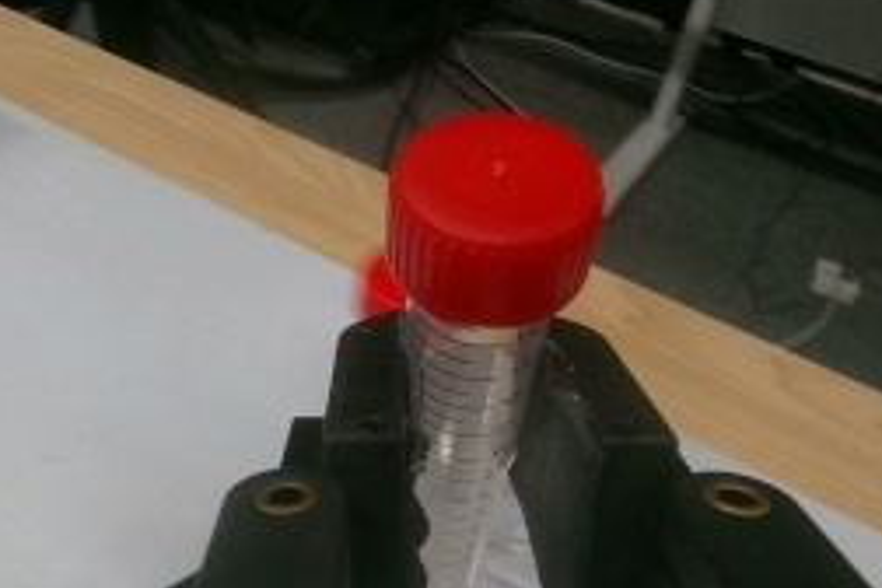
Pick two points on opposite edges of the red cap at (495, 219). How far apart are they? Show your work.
True size ≈ 1.8 cm
Edge pixels: (495, 113), (495, 323)
Size in the image = 323 − 113 = 210 px
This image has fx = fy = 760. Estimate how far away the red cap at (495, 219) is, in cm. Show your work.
Depth = focal length × true size ÷ size in the image = 760 × 1.8 ÷ 210 = 6.5 cm
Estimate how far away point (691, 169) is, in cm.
154.4
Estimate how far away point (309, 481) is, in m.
0.072
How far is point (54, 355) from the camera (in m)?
0.305
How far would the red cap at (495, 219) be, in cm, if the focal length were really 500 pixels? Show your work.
Depth = focal length × true size ÷ size in the image = 500 × 1.8 ÷ 210 = 4.3 cm
